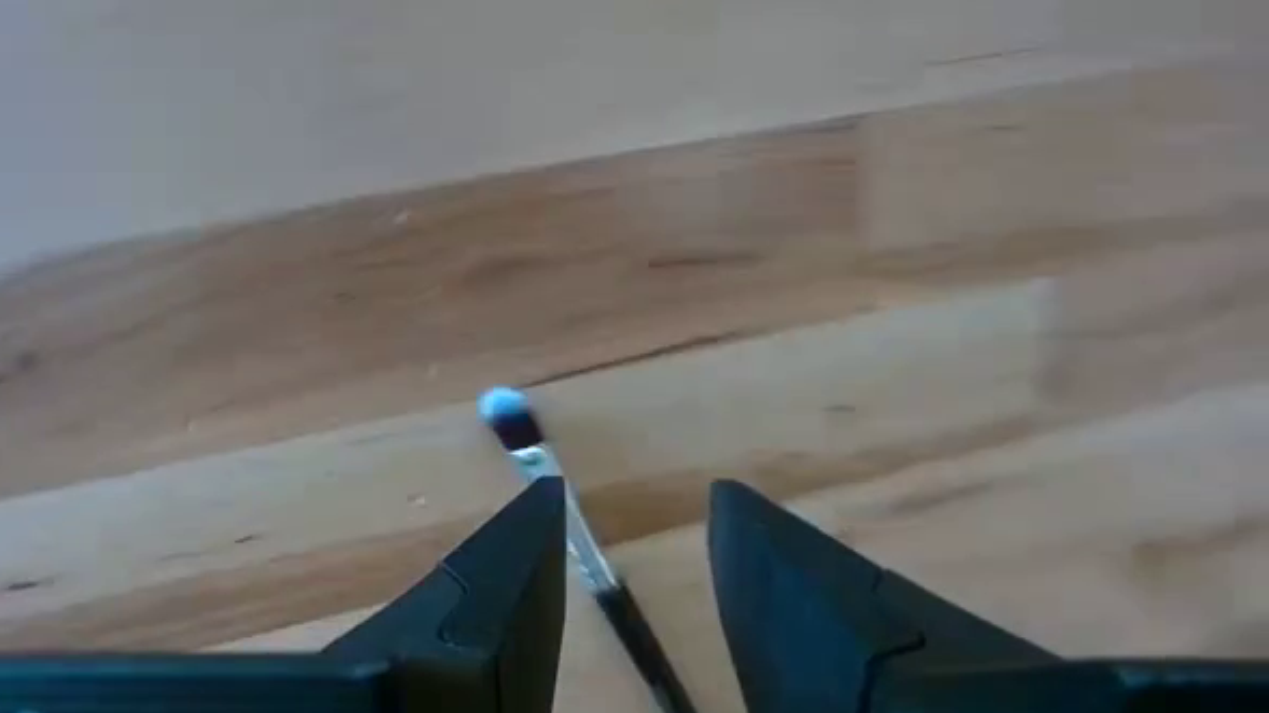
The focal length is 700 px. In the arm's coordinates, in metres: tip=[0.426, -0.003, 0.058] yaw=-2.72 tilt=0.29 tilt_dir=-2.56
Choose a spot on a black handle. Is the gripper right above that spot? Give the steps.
Black handle: at (615, 599)
Spot straight below the gripper: (571, 421)
Error right in the image ≈ 0.011 m
Error up in the image ≈ -0.047 m
Image right, in the arm's axes = (cos(yaw), sin(yaw)) = (cos(-2.72), sin(-2.72)) = (-0.912, -0.409)
Image up, in the arm's axes = (-sin(yaw), cos(yaw)) = (0.409, -0.912)
Move = error right × image right + error up × image up = 0.011 × (-0.912, -0.409) + (-0.047) × (0.409, -0.912) = (-0.029, 0.038) m
Goal = tip + move = (0.426, -0.003) + (-0.029, 0.038) = (0.397, 0.035) m
Distance to move = √((-0.029)² + 0.038²) = 0.048 m
Lined up (within 0.02 m)? 0.048 ≥ 0.02, so no
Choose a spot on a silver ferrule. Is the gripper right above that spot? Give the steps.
Silver ferrule: at (533, 459)
Spot straight below the gripper: (571, 421)
Error right in the image ≈ -0.009 m
Error up in the image ≈ -0.008 m
Image right, in the arm's axes = (cos(yaw), sin(yaw)) = (cos(-2.72), sin(-2.72)) = (-0.912, -0.409)
Image up, in the arm's axes = (-sin(yaw), cos(yaw)) = (0.409, -0.912)
Move = error right × image right + error up × image up = -0.009 × (-0.912, -0.409) + (-0.008) × (0.409, -0.912) = (0.005, 0.011) m
Goal = tip + move = (0.426, -0.003) + (0.005, 0.011) = (0.431, 0.008) m
Distance to move = √(0.005² + 0.011²) = 0.012 m
Lined up (within 0.02 m)? 0.012 < 0.02, so yes
